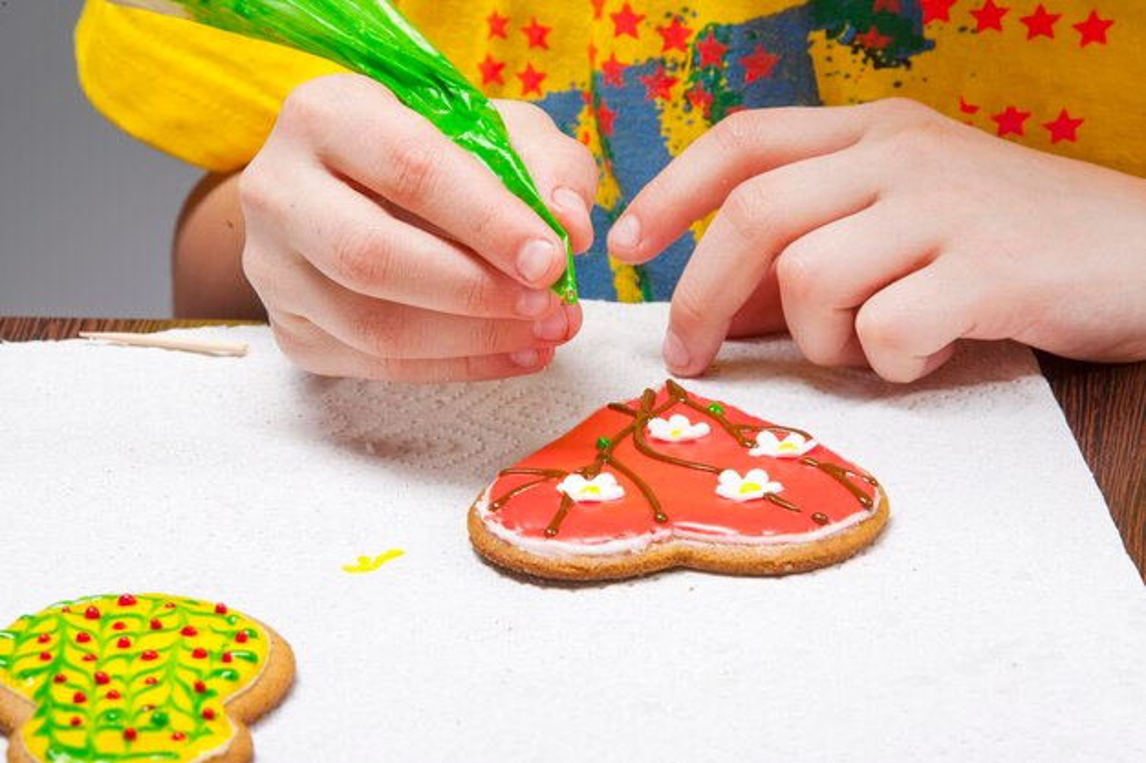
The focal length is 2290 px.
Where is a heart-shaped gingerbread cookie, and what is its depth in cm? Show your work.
Location: (678, 498)
Edges: (473, 505), (883, 491)
Span in pixels = sqrt((883 - 473)^2 + (505 - 491)^2) = 410 px
Physical span ≈ 9.5 cm
Depth = focal length * physical span / span in pixels = 2290 * 9.5 / 410 = 53.1 cm
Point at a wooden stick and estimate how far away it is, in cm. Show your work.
Location: (169, 343)
Edges: (79, 333), (246, 352)
Span in pixels = sqrt((246 - 79)^2 + (352 - 333)^2) = 168 px
Physical span ≈ 4.8 cm
Depth = focal length * physical span / span in pixels = 2290 * 4.8 / 168 = 65.4 cm
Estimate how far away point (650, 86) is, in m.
0.729
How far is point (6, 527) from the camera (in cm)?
54.4
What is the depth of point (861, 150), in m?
0.619
